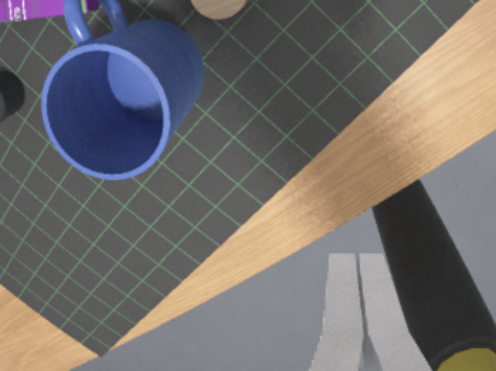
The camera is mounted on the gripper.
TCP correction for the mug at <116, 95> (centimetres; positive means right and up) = -14.8, 0.4
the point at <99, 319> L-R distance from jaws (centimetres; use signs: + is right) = -21.2
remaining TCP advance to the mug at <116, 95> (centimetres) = 18.8
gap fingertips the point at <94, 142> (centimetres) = 18.9
